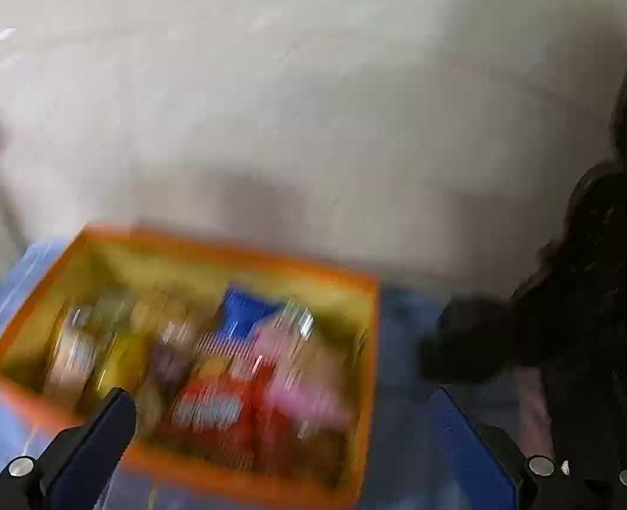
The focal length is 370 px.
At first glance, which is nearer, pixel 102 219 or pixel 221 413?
pixel 221 413

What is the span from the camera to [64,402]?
0.899 ft

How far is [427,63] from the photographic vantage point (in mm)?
301

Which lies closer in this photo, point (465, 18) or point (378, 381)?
point (465, 18)

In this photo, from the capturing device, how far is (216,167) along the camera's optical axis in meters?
0.396

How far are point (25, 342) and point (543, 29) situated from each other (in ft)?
1.957

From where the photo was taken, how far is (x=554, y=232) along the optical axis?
376 millimetres

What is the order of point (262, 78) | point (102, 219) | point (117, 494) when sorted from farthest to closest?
point (102, 219), point (262, 78), point (117, 494)

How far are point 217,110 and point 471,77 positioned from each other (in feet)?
0.849

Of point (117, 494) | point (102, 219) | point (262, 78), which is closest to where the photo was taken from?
point (117, 494)

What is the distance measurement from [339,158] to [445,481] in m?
0.351

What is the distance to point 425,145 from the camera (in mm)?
356

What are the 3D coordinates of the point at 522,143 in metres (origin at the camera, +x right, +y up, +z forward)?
(0.223, 0.120, 0.328)

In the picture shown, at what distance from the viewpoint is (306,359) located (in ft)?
1.058

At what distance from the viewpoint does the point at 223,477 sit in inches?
8.62

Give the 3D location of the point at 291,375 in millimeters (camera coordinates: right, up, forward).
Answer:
(-18, -105, 307)

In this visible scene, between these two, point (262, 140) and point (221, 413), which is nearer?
point (221, 413)

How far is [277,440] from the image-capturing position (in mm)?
277

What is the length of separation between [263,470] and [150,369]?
0.476ft

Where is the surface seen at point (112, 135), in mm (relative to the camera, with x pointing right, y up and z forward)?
(-238, 150, 377)

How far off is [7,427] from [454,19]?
595 millimetres

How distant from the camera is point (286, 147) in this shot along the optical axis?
376 millimetres

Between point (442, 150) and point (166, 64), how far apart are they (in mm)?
299
